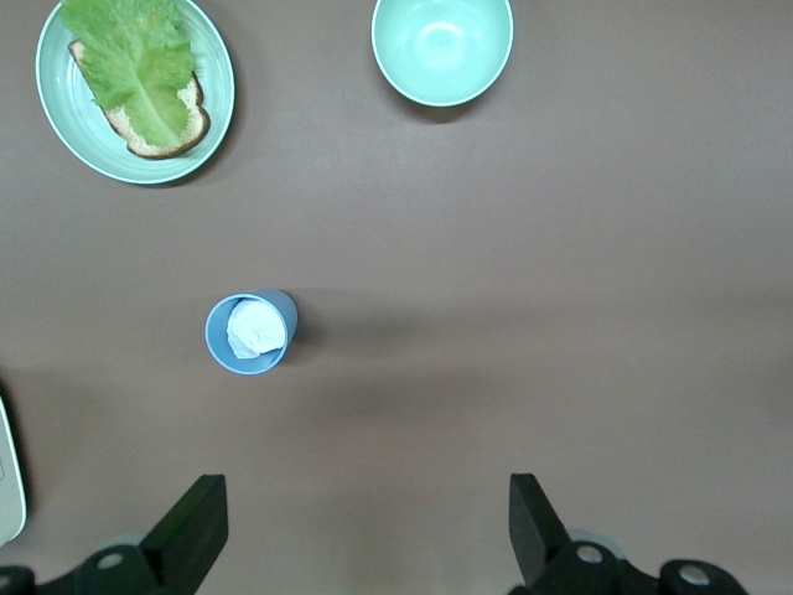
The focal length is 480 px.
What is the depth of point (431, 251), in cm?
54.0
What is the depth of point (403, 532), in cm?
60.9
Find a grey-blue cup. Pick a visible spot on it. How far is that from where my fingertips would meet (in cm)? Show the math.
Where the fingertips would meet: at (370, 484), depth ≈ 16.4 cm
Grey-blue cup: at (216, 331), depth ≈ 47.3 cm
Ahead = object depth − fingertip depth = 47.3 − 16.4 = 30.9 cm
Right of the fingertips ≈ -17.1 cm
Down from the fingertips ≈ -3.4 cm
Total distance = √(ahead² + right² + down²) = √(30.9² + (-17.1)² + (-3.4)²) = 35.5 cm
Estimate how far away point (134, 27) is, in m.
0.465
